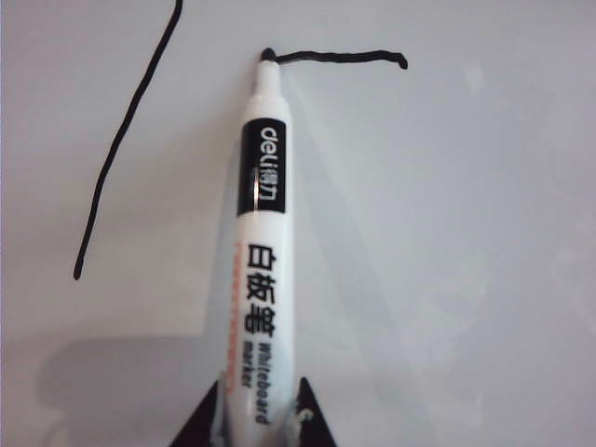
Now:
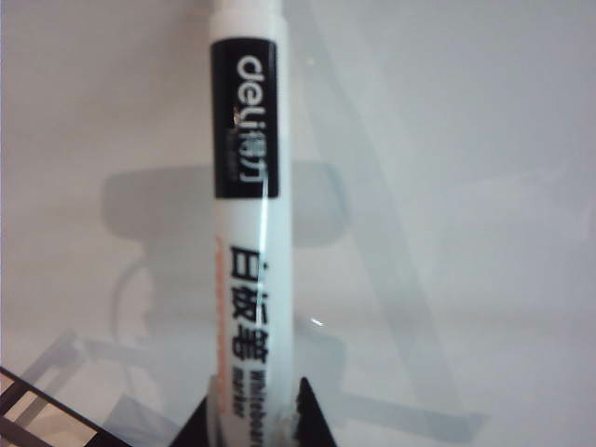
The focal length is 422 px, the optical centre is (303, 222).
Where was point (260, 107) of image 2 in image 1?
moved
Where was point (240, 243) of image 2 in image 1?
moved
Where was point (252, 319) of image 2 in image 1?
moved
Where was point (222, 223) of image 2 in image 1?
moved
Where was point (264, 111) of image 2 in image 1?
moved
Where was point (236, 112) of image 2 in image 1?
moved
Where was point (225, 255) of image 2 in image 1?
moved
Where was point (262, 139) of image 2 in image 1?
moved
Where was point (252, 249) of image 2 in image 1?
moved
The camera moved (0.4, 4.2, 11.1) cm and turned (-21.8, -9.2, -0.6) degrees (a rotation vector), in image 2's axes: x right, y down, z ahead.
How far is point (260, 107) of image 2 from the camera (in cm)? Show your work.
In image 1: it moved, so can't triangulate
Depth ≈ 8.0 cm
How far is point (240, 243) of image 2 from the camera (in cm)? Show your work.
In image 1: it moved, so can't triangulate
Depth ≈ 8.0 cm
